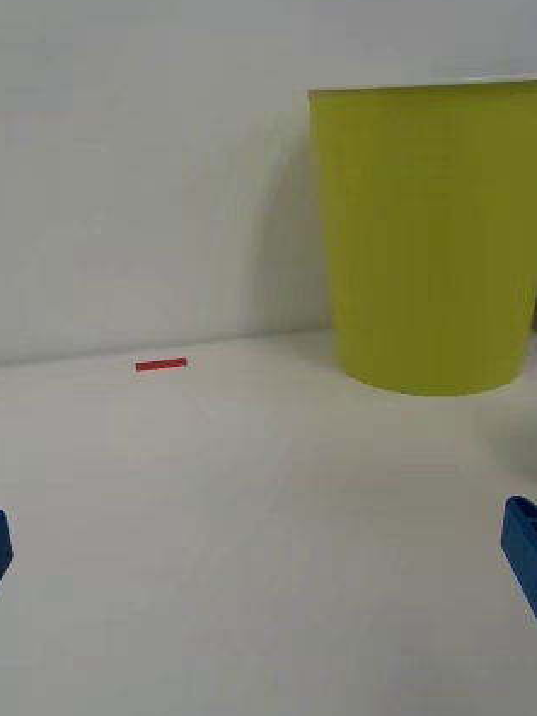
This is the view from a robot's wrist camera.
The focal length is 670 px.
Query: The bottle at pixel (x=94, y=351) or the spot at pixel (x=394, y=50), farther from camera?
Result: no bottle in this image
